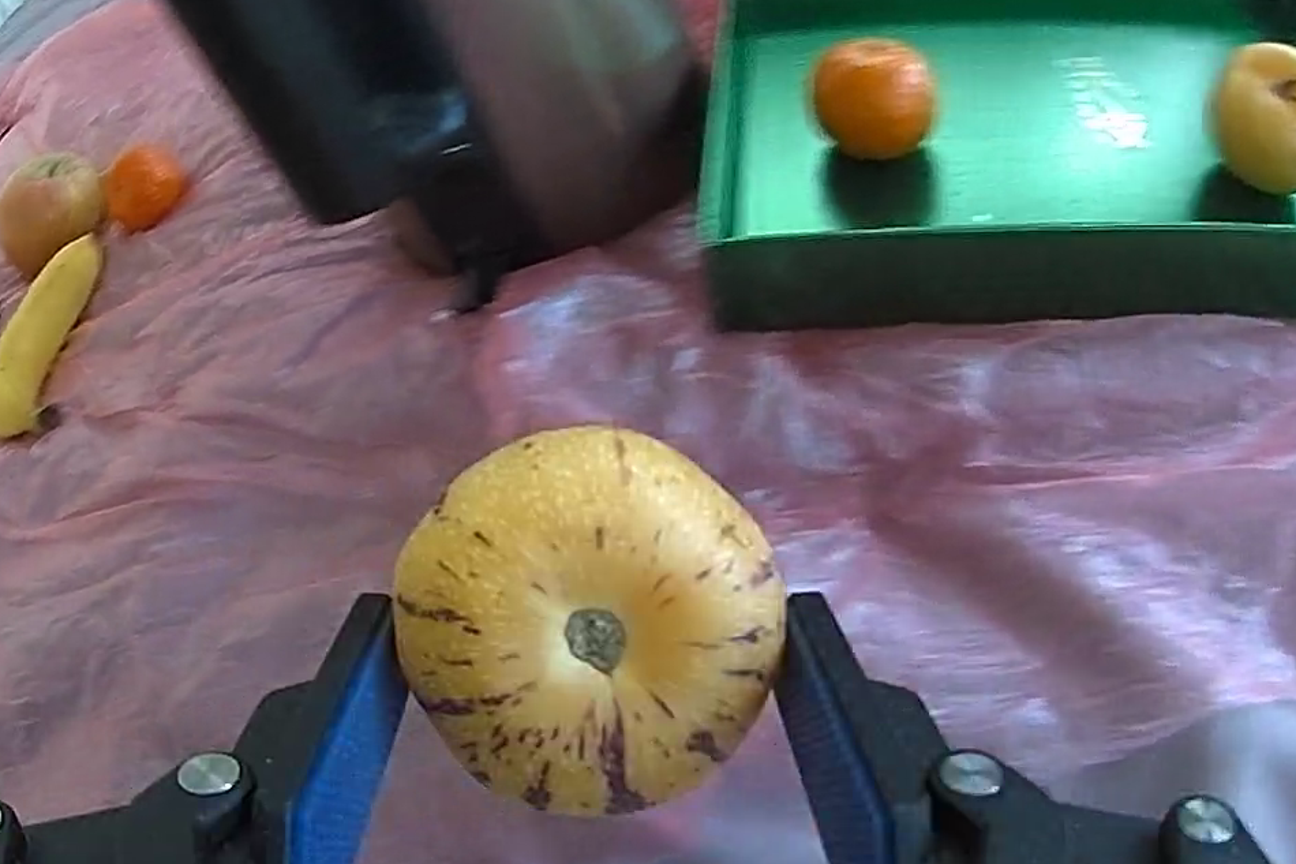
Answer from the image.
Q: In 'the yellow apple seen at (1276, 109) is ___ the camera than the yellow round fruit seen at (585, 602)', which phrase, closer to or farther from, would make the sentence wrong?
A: closer to
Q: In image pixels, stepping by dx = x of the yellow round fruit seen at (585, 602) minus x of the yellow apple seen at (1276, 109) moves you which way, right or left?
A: left
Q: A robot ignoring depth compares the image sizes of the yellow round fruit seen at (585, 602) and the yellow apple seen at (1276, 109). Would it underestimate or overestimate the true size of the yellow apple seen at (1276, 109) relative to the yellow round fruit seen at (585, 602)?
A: underestimate
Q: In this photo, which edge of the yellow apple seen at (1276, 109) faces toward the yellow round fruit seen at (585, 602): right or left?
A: left
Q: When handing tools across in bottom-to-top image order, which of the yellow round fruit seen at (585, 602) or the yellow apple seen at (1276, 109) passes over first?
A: the yellow round fruit
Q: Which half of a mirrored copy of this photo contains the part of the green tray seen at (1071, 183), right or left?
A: left
